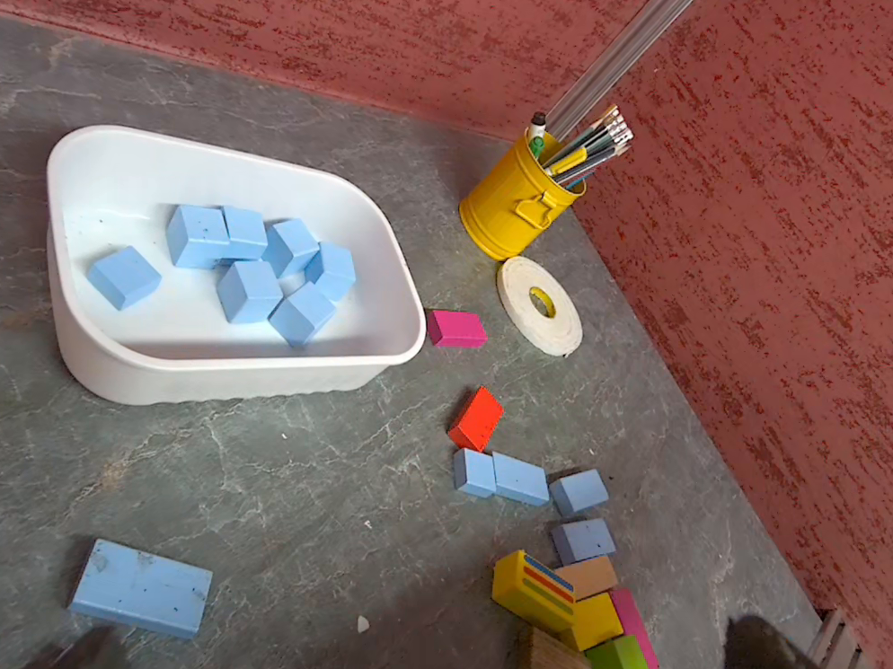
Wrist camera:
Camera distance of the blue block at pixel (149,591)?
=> Approximately 29.9 cm.
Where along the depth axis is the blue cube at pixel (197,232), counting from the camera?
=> Approximately 41.3 cm.
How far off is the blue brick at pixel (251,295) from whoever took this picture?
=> Approximately 41.2 cm.
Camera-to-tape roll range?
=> Approximately 68.4 cm.
